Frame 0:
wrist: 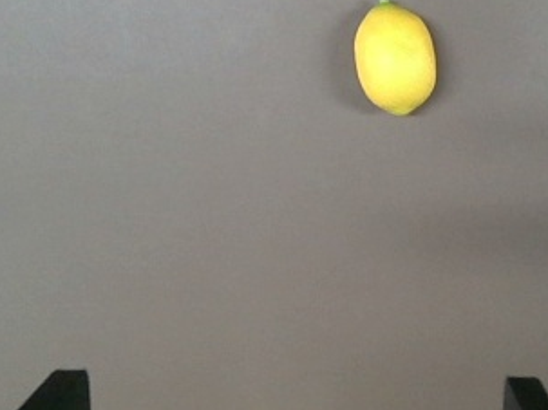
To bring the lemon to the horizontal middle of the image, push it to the left.
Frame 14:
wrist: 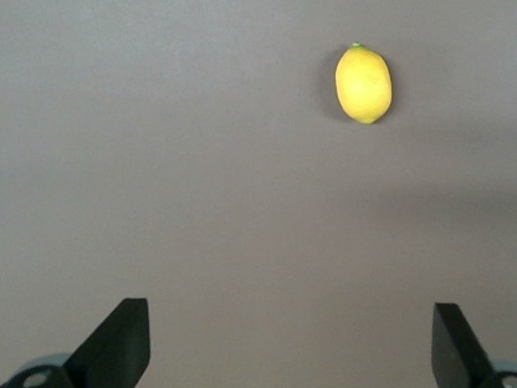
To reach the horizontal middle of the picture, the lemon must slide left.
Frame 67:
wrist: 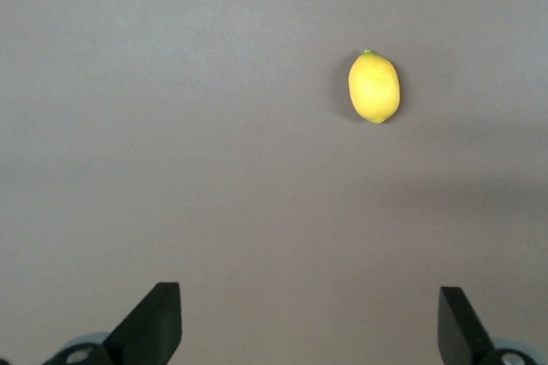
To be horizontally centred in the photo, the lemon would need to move left.
